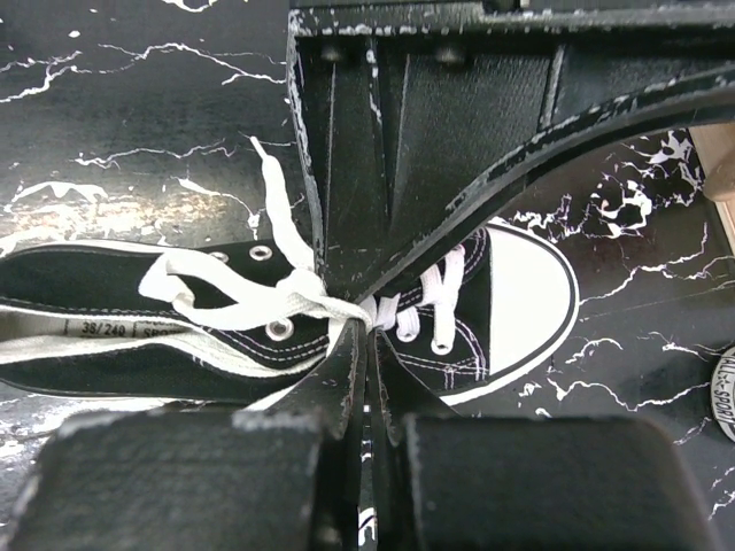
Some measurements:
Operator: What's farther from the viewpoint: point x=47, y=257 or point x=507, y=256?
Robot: Point x=507, y=256.
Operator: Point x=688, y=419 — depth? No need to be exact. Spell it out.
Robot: Twenty-seven centimetres.
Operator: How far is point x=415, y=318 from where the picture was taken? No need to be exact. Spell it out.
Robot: Eighteen centimetres.
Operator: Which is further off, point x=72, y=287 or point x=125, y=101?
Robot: Point x=125, y=101.
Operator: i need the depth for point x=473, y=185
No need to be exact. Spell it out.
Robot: Eleven centimetres.
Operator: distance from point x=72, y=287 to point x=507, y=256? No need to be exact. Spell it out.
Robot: Seventeen centimetres.
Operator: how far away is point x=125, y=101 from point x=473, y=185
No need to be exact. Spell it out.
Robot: Nineteen centimetres.
